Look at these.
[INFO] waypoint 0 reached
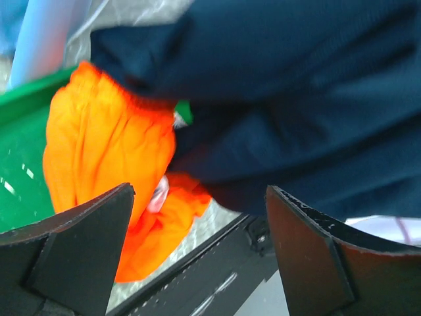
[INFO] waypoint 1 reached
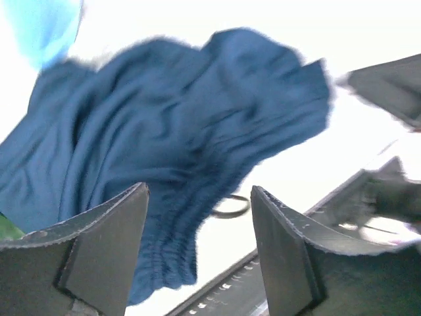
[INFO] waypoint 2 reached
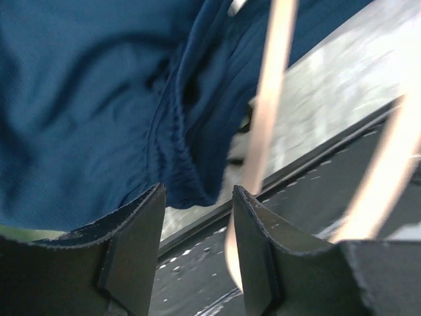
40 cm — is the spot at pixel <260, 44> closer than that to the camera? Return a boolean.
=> True
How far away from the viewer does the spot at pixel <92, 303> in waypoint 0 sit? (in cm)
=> 9.9 cm.
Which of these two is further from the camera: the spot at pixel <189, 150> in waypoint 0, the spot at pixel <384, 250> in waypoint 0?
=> The spot at pixel <189, 150> in waypoint 0.
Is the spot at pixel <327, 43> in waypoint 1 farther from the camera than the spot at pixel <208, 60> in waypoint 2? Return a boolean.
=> True
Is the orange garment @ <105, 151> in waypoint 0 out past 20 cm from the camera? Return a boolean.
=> True
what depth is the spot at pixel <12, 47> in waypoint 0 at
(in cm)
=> 33.6 cm.
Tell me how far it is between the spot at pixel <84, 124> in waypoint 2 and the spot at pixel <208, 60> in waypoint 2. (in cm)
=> 11.0 cm.
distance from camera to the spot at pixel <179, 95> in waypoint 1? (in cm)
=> 27.4 cm.
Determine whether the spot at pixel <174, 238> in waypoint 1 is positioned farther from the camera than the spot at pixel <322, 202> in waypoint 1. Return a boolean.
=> False
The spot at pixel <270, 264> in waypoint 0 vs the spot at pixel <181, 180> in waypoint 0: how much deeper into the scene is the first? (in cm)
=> 17.5 cm.
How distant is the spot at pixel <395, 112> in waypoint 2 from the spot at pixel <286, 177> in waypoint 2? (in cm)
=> 14.1 cm.
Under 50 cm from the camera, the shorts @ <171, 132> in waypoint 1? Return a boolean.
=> True
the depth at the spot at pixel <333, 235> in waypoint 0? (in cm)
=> 7.8 cm.
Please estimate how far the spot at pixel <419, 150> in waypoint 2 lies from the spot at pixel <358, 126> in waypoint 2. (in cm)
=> 7.6 cm.
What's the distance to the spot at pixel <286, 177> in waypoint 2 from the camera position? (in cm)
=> 25.2 cm.
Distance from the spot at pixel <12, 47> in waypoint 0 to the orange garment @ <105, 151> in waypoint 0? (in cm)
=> 21.8 cm.
